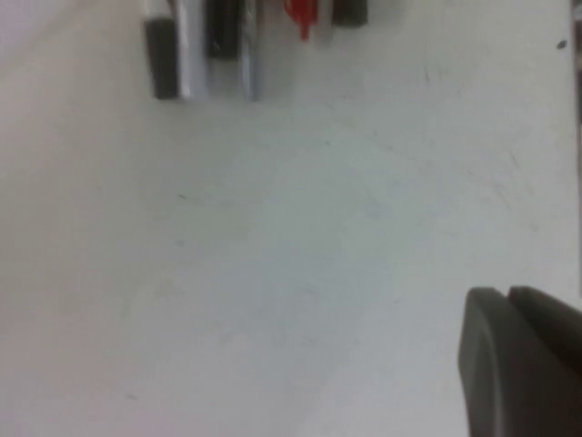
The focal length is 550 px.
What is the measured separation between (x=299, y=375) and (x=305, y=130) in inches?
5.03

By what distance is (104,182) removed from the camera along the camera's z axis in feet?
0.987

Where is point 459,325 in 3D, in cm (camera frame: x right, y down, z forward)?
(8.6, 4.9, 27.0)

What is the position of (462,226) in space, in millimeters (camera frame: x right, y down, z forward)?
(86, 1, 264)

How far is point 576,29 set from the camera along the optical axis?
24.6 centimetres

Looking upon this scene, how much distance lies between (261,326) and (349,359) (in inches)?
1.93

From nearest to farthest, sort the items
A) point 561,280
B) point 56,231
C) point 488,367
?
point 488,367
point 561,280
point 56,231

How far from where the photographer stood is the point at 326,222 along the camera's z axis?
278 millimetres

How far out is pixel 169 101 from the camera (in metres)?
0.288

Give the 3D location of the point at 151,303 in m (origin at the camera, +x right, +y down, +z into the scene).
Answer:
(-0.073, 0.044, 0.304)

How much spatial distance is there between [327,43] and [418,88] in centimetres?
5.0

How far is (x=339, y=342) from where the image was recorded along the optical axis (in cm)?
28.4

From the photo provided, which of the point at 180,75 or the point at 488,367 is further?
the point at 180,75

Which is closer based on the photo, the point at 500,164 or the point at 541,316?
the point at 541,316

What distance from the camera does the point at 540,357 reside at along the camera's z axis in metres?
0.080

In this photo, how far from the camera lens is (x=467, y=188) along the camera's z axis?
10.32 inches

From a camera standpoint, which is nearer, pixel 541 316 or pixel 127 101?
pixel 541 316

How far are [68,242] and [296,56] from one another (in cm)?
16.2

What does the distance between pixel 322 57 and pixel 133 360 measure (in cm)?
19.3

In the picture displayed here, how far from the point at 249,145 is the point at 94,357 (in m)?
0.151

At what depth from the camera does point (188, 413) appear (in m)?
0.307

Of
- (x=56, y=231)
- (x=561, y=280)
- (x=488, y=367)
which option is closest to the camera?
(x=488, y=367)

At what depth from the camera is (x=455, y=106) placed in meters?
0.260
